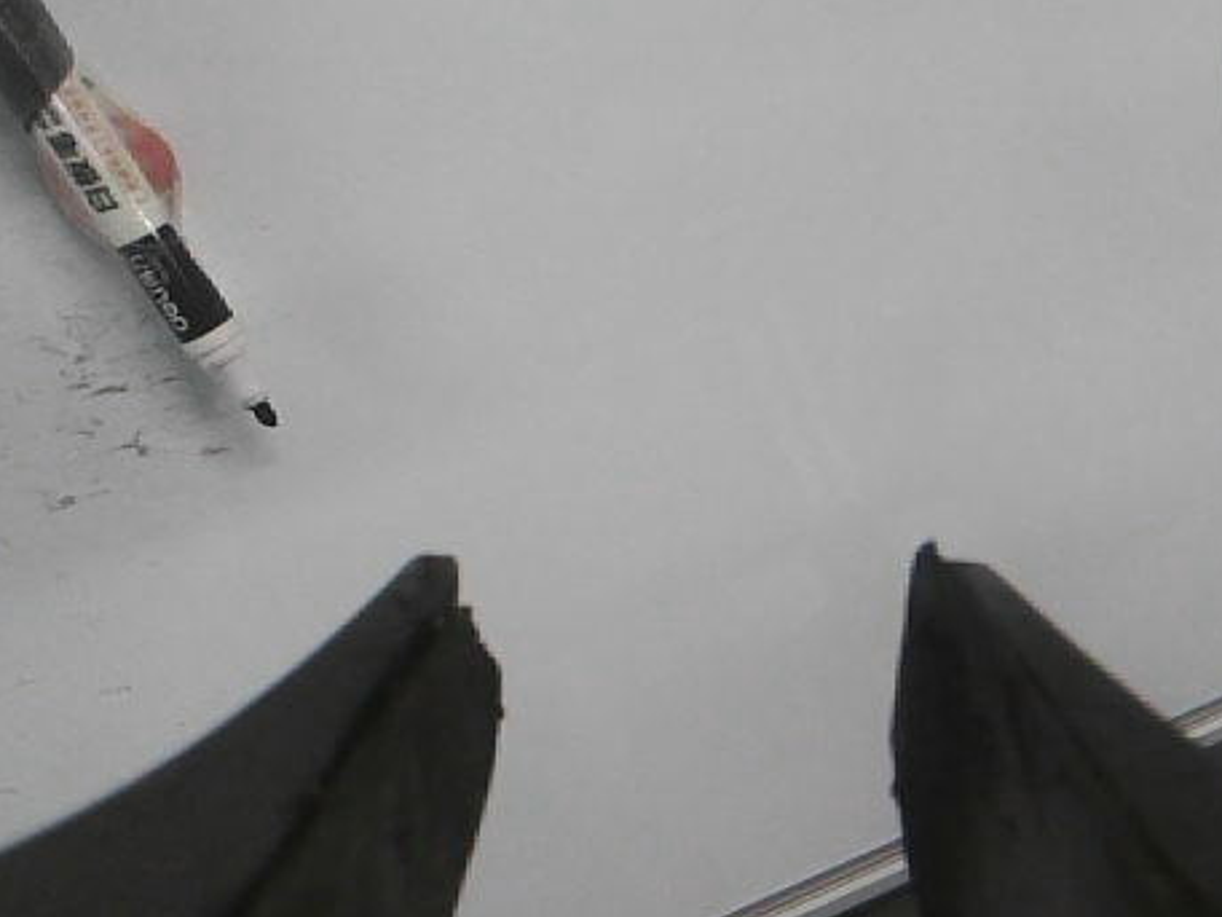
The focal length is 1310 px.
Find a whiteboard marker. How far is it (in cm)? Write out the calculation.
Pixel: (105, 164)
Edge pixels: (59, 202), (160, 135)
Span in pixels = √((160 - 59)² + (202 - 135)²) = 121 px
Actual span ≈ 2.8 cm
Depth = focal length · actual span / span in pixels = 1310 · 2.8 / 121 = 30.3 cm
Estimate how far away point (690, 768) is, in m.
0.435
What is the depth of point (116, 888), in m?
0.068
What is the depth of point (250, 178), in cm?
34.8
